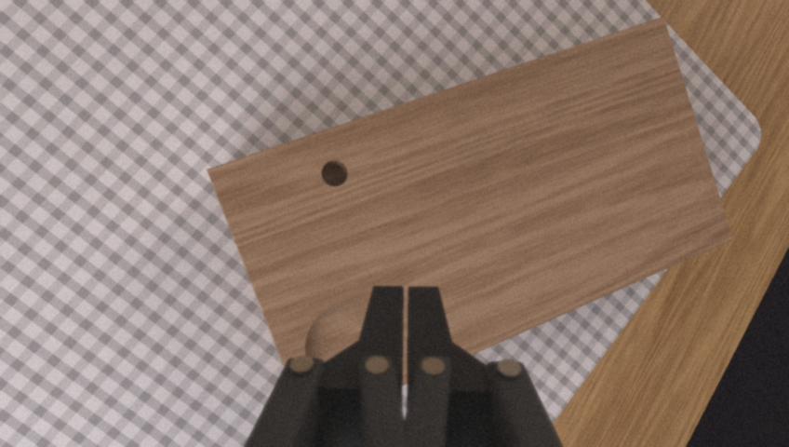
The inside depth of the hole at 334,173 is 10 mm.
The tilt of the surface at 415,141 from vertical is 90°.
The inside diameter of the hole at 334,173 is 9 mm.
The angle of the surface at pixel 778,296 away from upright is 0°.
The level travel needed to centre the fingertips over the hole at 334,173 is 46 mm.
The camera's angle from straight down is 11°.
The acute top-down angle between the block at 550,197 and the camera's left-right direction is 20°.
